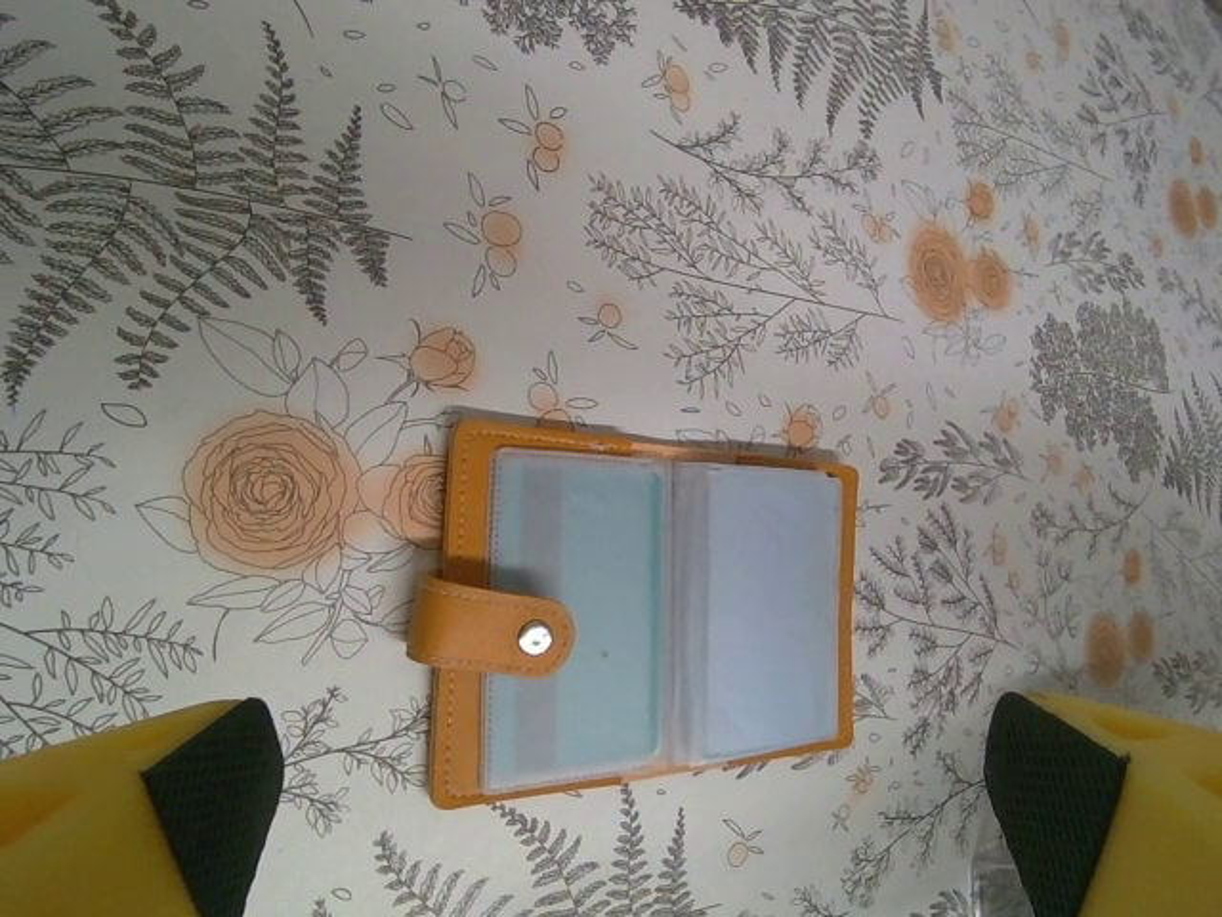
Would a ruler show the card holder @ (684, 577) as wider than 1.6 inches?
Yes
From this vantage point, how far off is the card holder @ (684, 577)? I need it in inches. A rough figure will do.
~9 inches
